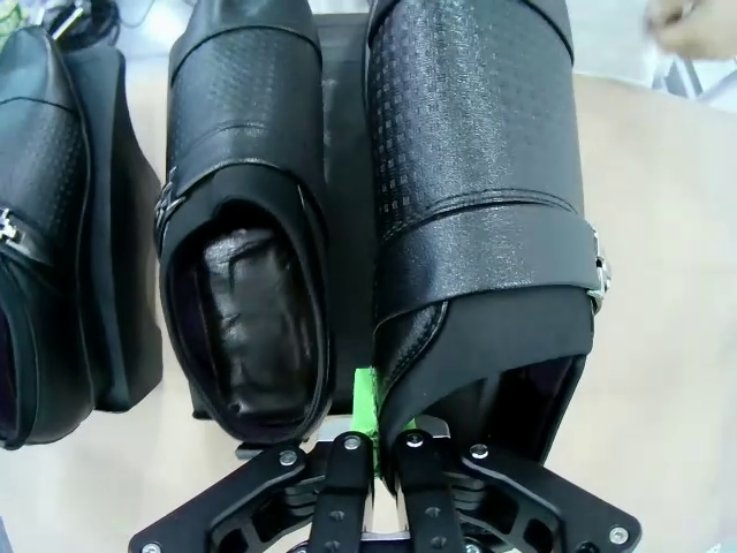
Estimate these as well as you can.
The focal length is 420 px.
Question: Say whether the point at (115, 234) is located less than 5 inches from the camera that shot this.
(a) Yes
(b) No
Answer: b

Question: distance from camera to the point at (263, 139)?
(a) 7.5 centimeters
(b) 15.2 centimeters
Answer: b

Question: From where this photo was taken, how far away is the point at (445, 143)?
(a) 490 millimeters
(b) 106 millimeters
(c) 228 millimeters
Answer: b

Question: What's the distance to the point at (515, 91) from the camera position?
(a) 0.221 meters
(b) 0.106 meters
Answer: b

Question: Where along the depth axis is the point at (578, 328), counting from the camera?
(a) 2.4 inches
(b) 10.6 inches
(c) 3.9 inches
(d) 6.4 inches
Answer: c

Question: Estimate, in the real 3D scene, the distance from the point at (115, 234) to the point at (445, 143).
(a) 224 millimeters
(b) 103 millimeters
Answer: a

